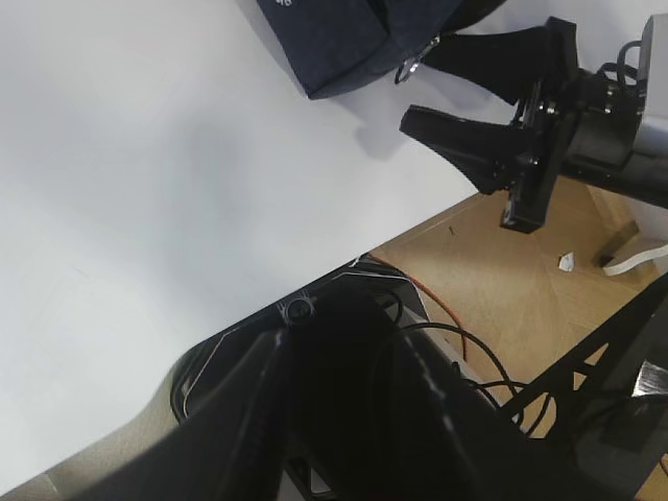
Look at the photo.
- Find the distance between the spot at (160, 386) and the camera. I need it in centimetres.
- About 36.6 centimetres
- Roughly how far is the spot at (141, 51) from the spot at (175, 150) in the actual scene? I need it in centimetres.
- About 7.0 centimetres
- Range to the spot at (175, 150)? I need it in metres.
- About 0.365 metres
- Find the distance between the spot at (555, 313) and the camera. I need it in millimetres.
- About 1418 millimetres
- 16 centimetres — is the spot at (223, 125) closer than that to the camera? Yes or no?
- No
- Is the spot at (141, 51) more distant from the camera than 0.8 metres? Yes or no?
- No
